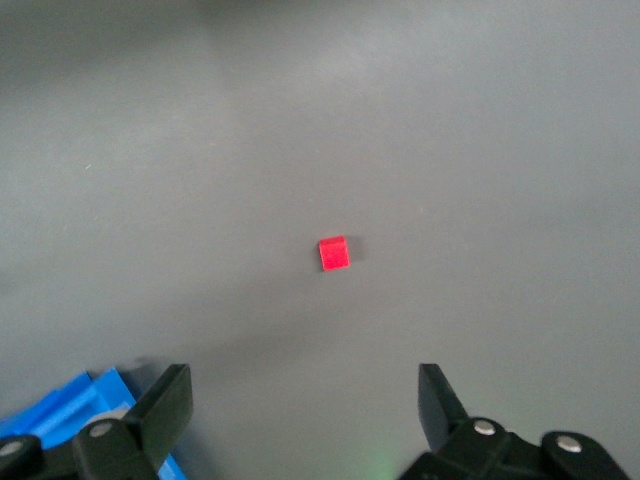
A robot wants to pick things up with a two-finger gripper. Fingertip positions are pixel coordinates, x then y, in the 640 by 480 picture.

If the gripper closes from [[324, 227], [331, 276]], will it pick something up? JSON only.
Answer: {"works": true}

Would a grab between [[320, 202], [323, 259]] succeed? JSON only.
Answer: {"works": false, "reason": "finger_hits_object"}

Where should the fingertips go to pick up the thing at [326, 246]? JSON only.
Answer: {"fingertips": [[313, 254], [353, 248]]}

